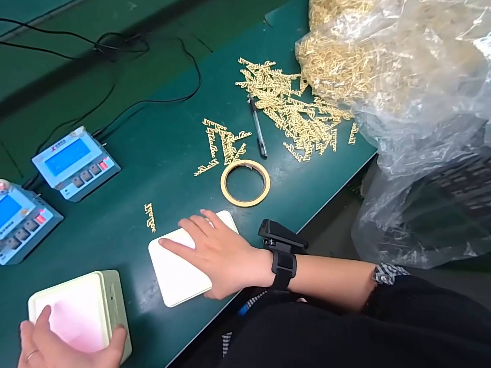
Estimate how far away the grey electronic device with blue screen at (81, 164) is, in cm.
40.1
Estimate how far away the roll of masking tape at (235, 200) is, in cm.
41.0
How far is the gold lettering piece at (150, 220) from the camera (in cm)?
39.7
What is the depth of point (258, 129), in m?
0.457
